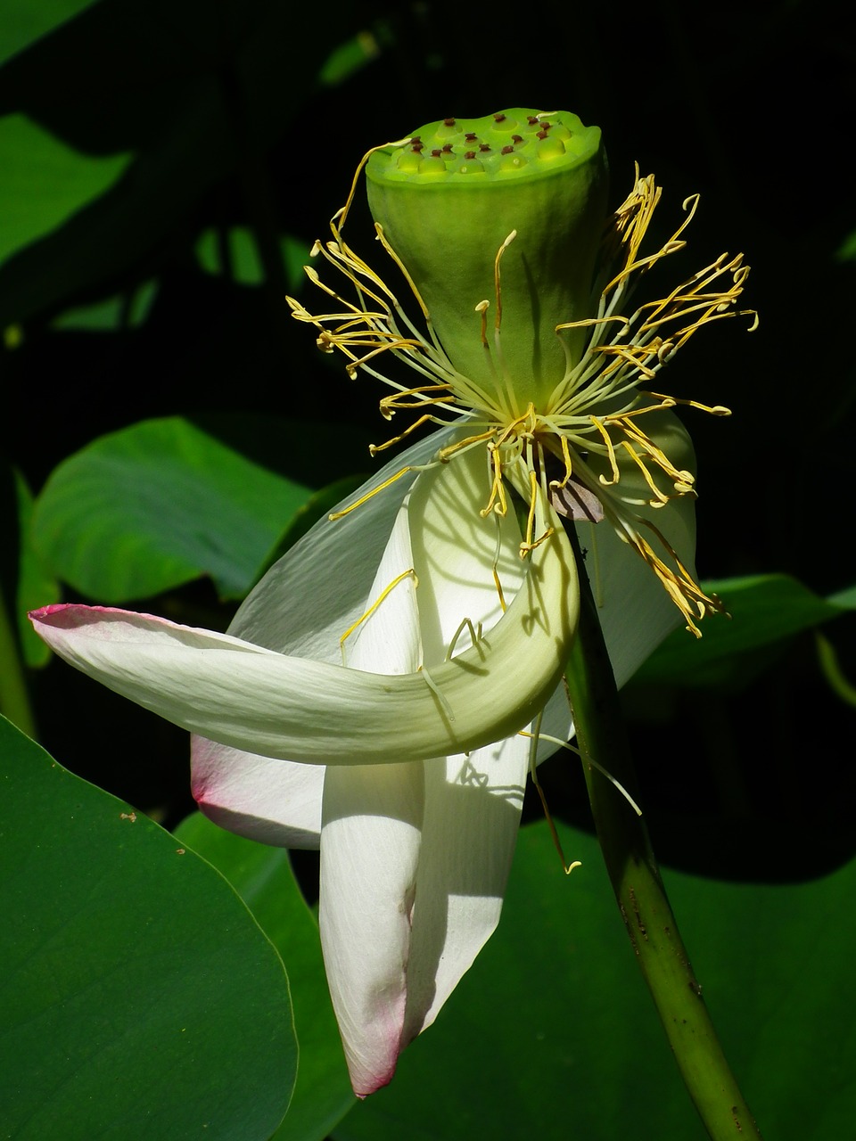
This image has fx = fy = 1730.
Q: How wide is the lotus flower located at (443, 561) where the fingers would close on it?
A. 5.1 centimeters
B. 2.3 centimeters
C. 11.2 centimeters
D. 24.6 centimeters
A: C. 11.2 centimeters
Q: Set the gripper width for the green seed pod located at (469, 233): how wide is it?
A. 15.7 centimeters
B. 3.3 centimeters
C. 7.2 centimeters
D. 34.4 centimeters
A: B. 3.3 centimeters
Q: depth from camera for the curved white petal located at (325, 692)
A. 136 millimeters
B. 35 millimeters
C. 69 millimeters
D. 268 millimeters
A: D. 268 millimeters
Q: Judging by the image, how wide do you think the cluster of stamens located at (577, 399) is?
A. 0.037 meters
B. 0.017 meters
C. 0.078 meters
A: C. 0.078 meters
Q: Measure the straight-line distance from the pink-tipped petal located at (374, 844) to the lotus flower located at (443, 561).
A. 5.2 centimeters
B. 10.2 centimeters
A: A. 5.2 centimeters
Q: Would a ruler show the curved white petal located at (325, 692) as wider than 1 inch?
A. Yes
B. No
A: A. Yes
